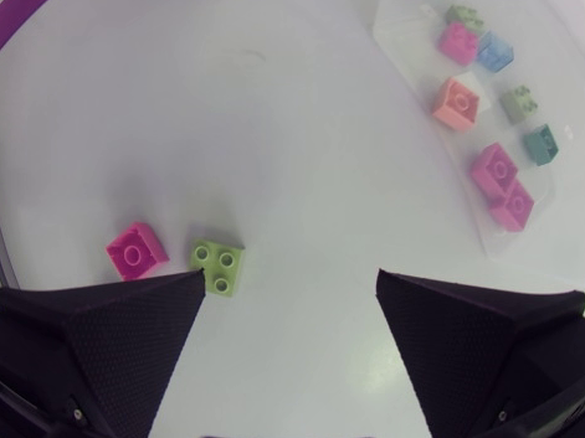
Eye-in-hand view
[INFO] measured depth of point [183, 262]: 186 mm.
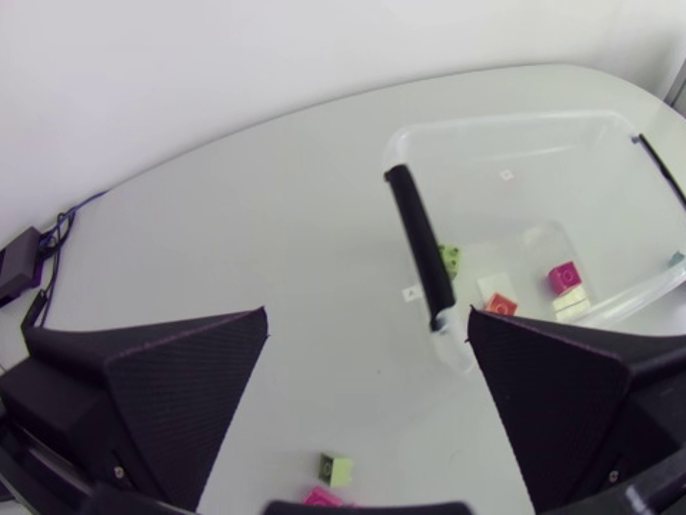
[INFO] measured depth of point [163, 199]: 474 mm.
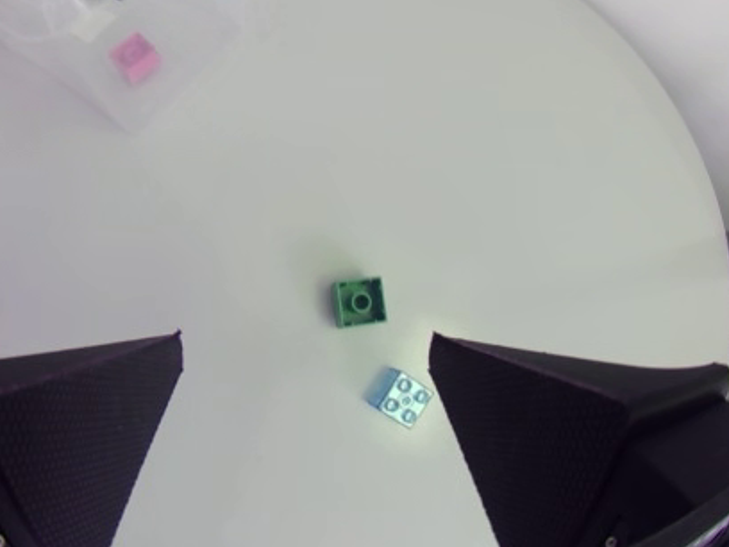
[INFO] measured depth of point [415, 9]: 348 mm.
